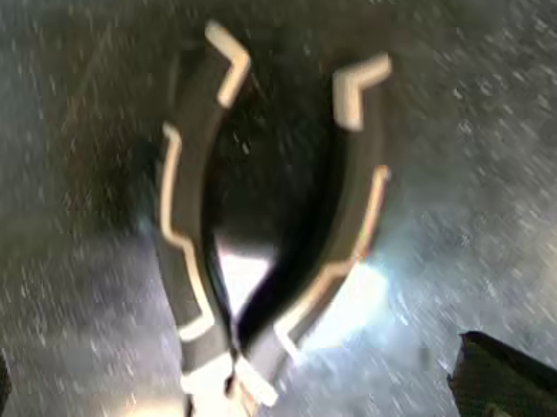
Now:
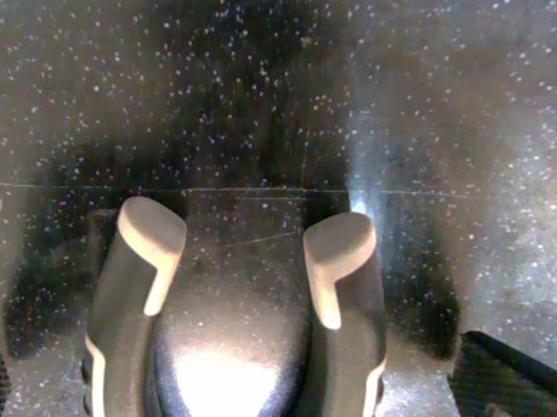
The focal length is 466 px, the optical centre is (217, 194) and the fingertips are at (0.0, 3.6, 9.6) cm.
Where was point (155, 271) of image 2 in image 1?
[229, 65]
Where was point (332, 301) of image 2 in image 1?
[358, 106]
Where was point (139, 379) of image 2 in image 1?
[206, 153]
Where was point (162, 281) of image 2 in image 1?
[234, 75]
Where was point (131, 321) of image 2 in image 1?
[207, 104]
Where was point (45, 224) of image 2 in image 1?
[139, 50]
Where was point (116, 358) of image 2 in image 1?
[191, 132]
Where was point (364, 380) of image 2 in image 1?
[372, 173]
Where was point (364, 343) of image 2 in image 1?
[375, 145]
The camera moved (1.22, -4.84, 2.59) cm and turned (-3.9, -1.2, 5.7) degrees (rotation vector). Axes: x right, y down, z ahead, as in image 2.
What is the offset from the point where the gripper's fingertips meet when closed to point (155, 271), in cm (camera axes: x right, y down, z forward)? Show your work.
Same point in image 1: (229, 65)
Lens distortion: small
Corrected for the turn = (229, 65) rotated by (3.9, 1.2, -5.7) degrees = (224, 29)
Disparity in y = 29 − 271 = -242 px
Pixels from centre = 29 − 194 = -165 px
Depth = (focal length × move down − pixels from centre × move ahead) ÷ disparity = (466 × (-4.84) − (-165) × 2.59) ÷ (-242) = (-2255.44 − (-427.35)) ÷ (-242) = -1828.09 ÷ (-242) = 7.6 cm
Right of the camera = (x − centre x) × depth ÷ focal length = (155 − 217) × 7.6 ÷ 466 = -1.0 cm
Down from the camera = (y − centre y) × depth ÷ focal length = (271 − 194) × 7.6 ÷ 466 = 1.3 cm
Offset = (right, down, depth) − fingertips = (-1.0, 1.3, 7.6) − (0.0, 3.6, 9.6) = (-1.0, -2.3, -2.0) cm
Would the fingertips close on that exact spot? no
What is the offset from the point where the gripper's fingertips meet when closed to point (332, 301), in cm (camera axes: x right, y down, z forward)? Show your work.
Same point in image 1: (358, 106)
Lens distortion: small
Corrected for the turn = (358, 106) rotated by (3.9, 1.2, -5.7) degrees = (360, 58)
Disparity in y = 58 − 301 = -243 px
Pixels from centre = 58 − 194 = -136 px
Depth = (focal length × move down − pixels from centre × move ahead) ÷ disparity = (466 × (-4.84) − (-136) × 2.59) ÷ (-243) = (-2255.44 − (-352.24)) ÷ (-243) = -1903.2 ÷ (-243) = 7.8 cm
Right of the camera = (x − centre x) × depth ÷ focal length = (332 − 217) × 7.8 ÷ 466 = 1.9 cm
Down from the camera = (y − centre y) × depth ÷ focal length = (301 − 194) × 7.8 ÷ 466 = 1.8 cm
Offset = (right, down, depth) − fingertips = (1.9, 1.8, 7.8) − (0.0, 3.6, 9.6) = (1.9, -1.8, -1.8) cm
Would the fingertips close on that exact spot? no
